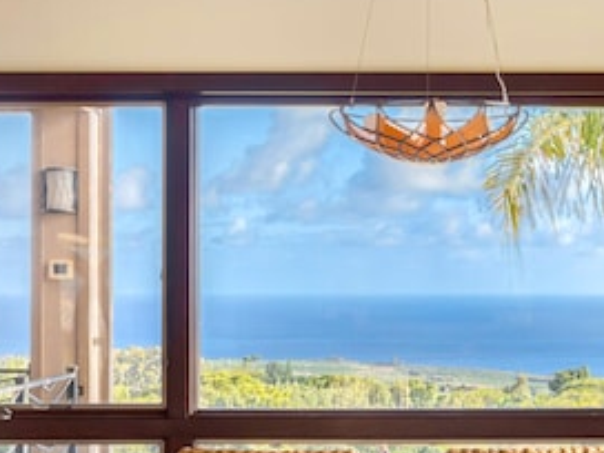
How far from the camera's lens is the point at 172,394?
4.07 metres

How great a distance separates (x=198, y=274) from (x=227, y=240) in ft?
0.52

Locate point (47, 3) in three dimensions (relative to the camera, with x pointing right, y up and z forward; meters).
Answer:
(-0.87, 0.77, 4.16)

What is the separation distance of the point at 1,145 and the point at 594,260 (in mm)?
2187

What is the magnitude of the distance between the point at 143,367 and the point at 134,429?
23 centimetres

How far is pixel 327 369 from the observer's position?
4.09 m

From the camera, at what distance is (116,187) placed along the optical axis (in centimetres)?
420

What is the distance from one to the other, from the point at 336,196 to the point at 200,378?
0.83 m

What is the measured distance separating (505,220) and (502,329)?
398 mm

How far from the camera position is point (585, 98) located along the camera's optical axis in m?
3.94

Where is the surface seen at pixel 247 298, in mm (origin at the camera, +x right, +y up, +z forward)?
(-195, -264, 4134)

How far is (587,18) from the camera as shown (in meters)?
3.90

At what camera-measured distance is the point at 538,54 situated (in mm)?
3916

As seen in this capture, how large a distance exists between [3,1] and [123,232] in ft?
2.94

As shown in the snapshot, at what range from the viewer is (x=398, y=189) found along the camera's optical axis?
410cm

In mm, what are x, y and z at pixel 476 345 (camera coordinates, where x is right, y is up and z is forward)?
(633, -431, 4023)

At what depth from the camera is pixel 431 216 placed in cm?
408

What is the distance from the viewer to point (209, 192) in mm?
4172
